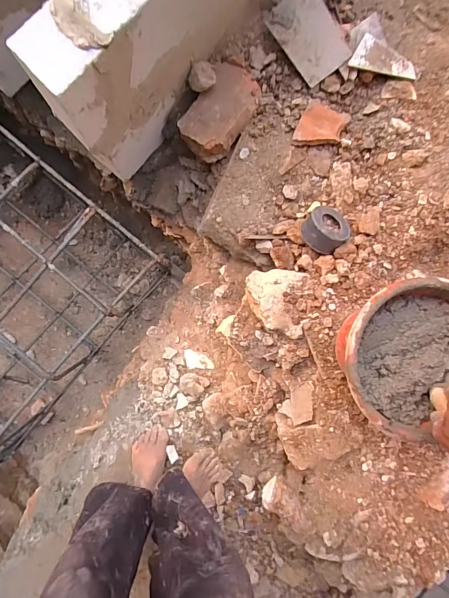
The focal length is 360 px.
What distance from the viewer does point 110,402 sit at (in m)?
1.009

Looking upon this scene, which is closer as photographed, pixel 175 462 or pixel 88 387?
pixel 175 462

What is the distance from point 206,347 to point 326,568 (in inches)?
22.22

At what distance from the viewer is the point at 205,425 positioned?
0.912 m

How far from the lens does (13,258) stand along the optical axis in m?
1.393

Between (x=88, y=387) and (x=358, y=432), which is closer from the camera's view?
(x=358, y=432)

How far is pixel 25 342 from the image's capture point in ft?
4.607

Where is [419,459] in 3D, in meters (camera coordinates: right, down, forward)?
(0.387, 0.318, 0.716)

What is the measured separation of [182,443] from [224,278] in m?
0.431

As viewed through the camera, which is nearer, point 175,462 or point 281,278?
point 281,278

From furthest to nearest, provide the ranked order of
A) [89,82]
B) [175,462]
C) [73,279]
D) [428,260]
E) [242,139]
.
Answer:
1. [73,279]
2. [175,462]
3. [242,139]
4. [428,260]
5. [89,82]

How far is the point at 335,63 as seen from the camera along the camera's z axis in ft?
2.225

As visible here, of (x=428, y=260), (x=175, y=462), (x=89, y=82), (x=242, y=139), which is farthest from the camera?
(x=175, y=462)

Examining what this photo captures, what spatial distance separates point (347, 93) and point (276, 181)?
8.70 inches

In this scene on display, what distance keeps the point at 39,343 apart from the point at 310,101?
125.6cm

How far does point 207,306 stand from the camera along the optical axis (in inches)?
38.36

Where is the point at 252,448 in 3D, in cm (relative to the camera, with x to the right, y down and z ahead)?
(6.5, 34.9, 84.5)

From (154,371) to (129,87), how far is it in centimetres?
64.7

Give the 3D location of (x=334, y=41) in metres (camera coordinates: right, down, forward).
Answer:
(0.203, -0.476, 0.668)

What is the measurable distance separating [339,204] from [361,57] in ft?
0.878

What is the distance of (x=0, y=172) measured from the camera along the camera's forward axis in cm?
134.2

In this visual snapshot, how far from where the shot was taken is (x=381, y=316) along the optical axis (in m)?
0.551

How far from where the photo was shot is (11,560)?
88.4 cm
